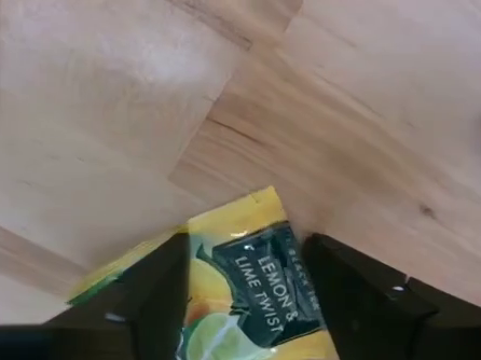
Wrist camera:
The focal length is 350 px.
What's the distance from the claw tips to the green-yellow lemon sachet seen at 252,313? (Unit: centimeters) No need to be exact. 2
